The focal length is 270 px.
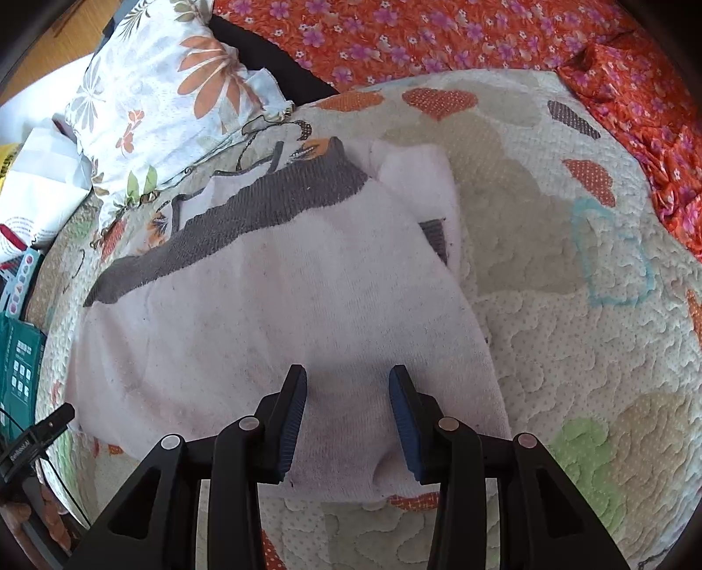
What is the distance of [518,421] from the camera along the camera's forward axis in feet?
0.347

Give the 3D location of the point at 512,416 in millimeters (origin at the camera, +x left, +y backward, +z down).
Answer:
(-83, -108, 58)

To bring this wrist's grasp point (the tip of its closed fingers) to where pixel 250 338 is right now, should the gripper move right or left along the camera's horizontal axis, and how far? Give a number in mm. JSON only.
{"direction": "left", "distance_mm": 56}

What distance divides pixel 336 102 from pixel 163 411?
0.382m

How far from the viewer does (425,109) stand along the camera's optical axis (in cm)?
22.2

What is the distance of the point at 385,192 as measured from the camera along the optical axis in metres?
0.161

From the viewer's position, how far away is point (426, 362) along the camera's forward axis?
0.121m

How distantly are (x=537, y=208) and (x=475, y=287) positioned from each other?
0.089 meters

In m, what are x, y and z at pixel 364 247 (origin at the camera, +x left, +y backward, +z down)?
(-0.010, -0.149, -0.031)

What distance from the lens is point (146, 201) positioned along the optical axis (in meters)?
0.336

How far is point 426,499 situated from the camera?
101 millimetres

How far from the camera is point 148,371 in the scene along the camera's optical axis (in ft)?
0.544

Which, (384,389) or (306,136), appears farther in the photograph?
(306,136)

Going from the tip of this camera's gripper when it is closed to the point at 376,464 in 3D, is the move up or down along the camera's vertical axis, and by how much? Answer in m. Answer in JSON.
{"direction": "down", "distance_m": 0.039}

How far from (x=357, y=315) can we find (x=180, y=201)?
29.9cm

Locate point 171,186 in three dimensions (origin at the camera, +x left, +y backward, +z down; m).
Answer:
(0.266, -0.319, -0.176)

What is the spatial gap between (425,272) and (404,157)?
0.093m

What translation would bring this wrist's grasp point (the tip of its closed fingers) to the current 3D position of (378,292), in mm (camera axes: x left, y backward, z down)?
(-15, -8, -41)

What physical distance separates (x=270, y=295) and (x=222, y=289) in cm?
3.7

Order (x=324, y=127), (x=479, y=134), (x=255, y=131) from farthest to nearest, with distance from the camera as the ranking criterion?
(x=255, y=131)
(x=324, y=127)
(x=479, y=134)

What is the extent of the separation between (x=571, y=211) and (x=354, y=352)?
0.192 metres

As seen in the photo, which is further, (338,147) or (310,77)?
(310,77)

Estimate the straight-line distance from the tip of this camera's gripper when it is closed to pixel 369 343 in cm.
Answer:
1.9

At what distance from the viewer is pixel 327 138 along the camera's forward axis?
0.239m

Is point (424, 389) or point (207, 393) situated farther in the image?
point (207, 393)

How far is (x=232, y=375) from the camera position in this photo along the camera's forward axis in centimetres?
14.4

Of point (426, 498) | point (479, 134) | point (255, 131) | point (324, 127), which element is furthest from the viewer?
point (255, 131)
